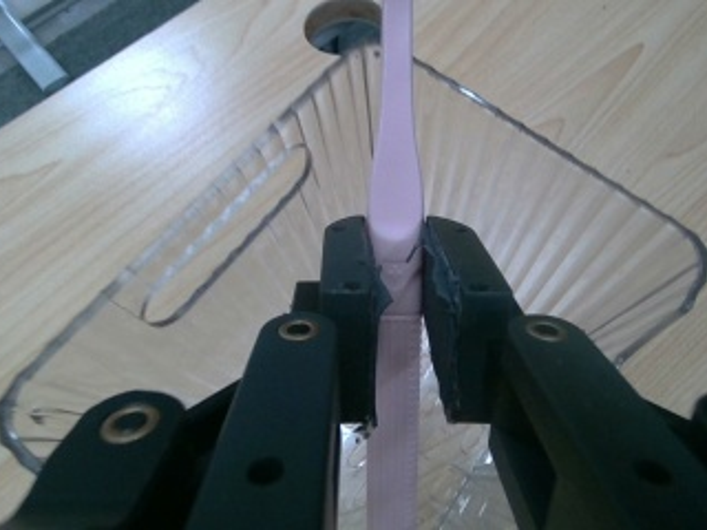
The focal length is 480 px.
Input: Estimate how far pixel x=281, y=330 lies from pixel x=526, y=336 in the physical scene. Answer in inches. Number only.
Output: 1.5
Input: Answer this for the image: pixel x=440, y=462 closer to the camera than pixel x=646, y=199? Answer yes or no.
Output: yes
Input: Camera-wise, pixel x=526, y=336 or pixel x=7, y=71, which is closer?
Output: pixel x=526, y=336
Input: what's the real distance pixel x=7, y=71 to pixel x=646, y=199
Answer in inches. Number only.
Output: 54.8
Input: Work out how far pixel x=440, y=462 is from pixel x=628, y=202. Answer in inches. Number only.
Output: 5.7
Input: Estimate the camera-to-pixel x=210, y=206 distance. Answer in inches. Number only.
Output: 9.3
